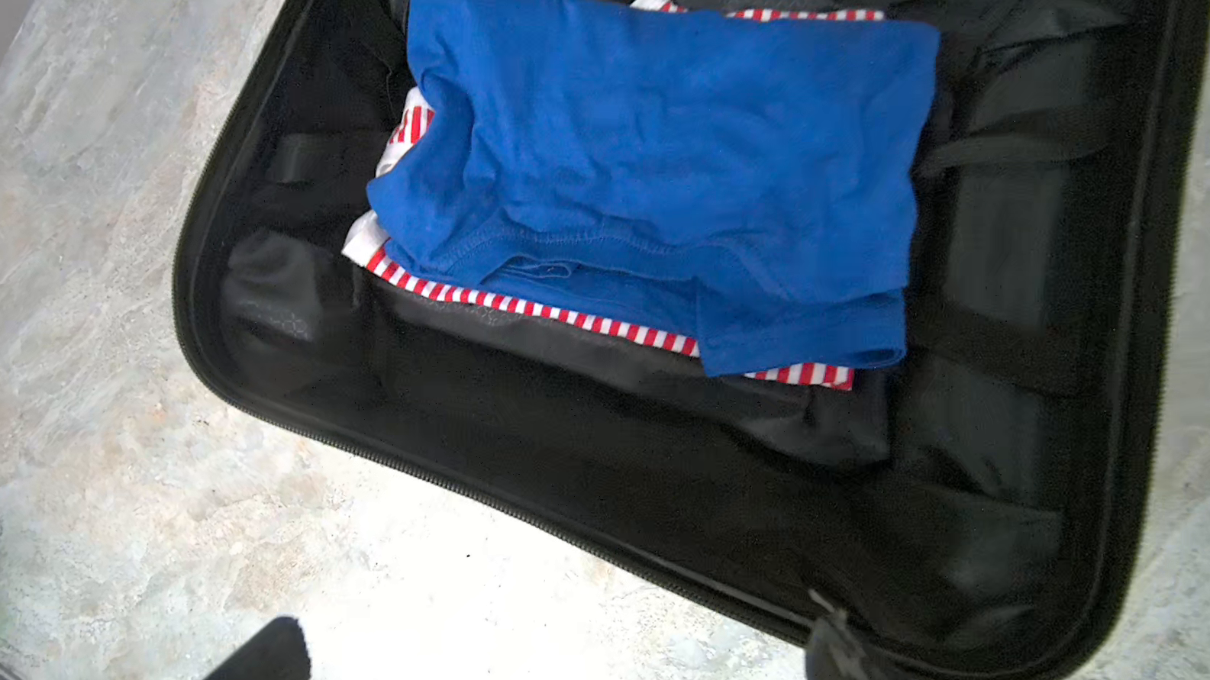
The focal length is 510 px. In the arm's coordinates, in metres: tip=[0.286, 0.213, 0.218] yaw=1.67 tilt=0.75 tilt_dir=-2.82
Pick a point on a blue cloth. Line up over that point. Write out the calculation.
Blue cloth: pixel (658, 171)
Spot straight below the gripper: (612, 546)
Offset right in the image ≈ 0.035 m
Offset up in the image ≈ 0.175 m
Image right, in the arm's axes = (cos(yaw), sin(yaw)) = (cos(1.67), sin(1.67)) = (-0.099, 0.995)
Image up, in the arm's axes = (-sin(yaw), cos(yaw)) = (-0.995, -0.099)
Move = offset right * image right + offset up * image up = 0.035 * (-0.099, 0.995) + 0.175 * (-0.995, -0.099) = (-0.178, 0.018) m
Goal = tip + move = (0.286, 0.213) + (-0.178, 0.018) = (0.108, 0.231) m
Distance to move = sqrt((-0.178)^2 + 0.018^2) = 0.179 m
Already lined up (within 0.02 m)? 0.179 >= 0.02, so no
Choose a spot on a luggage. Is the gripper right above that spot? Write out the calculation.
Luggage: pixel (933, 501)
Spot straight below the gripper: (612, 546)
Offset right in the image ≈ 0.141 m
Offset up in the image ≈ 0.021 m
Image right, in the arm's axes = (cos(yaw), sin(yaw)) = (cos(1.67), sin(1.67)) = (-0.099, 0.995)
Image up, in the arm's axes = (-sin(yaw), cos(yaw)) = (-0.995, -0.099)
Move = offset right * image right + offset up * image up = 0.141 * (-0.099, 0.995) + 0.021 * (-0.995, -0.099) = (-0.035, 0.138) m
Goal = tip + move = (0.286, 0.213) + (-0.035, 0.138) = (0.251, 0.351) m
Distance to move = sqrt((-0.035)^2 + 0.138^2) = 0.142 m
Lined up (within 0.02 m)? 0.142 >= 0.02, so no
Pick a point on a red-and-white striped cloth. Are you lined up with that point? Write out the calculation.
Red-and-white striped cloth: pixel (368, 237)
Spot straight below the gripper: (612, 546)
Offset right in the image ≈ -0.121 m
Offset up in the image ≈ 0.154 m
Image right, in the arm's axes = (cos(yaw), sin(yaw)) = (cos(1.67), sin(1.67)) = (-0.099, 0.995)
Image up, in the arm's axes = (-sin(yaw), cos(yaw)) = (-0.995, -0.099)
Move = offset right * image right + offset up * image up = -0.121 * (-0.099, 0.995) + 0.154 * (-0.995, -0.099) = (-0.141, -0.136) m
Goal = tip + move = (0.286, 0.213) + (-0.141, -0.136) = (0.145, 0.077) m
Distance to move = sqrt((-0.141)^2 + (-0.136)^2) = 0.196 m
Lined up (within 0.02 m)? 0.196 >= 0.02, so no
